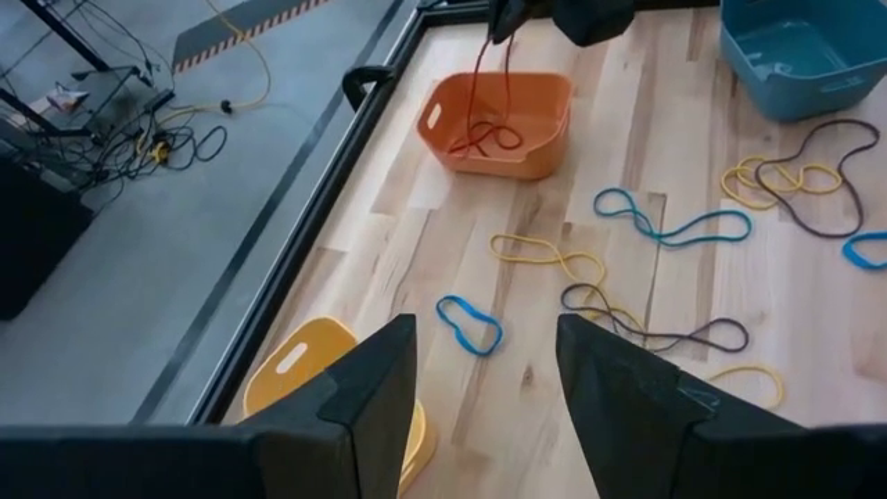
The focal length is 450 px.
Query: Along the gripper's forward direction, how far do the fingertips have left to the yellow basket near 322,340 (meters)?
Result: 0.255 meters
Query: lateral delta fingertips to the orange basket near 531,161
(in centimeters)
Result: 7.0 centimeters to the right
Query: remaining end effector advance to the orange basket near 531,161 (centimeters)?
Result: 34.4 centimeters
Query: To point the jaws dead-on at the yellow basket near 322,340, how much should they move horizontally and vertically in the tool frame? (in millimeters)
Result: 124 millimeters to the left / 155 millimeters down
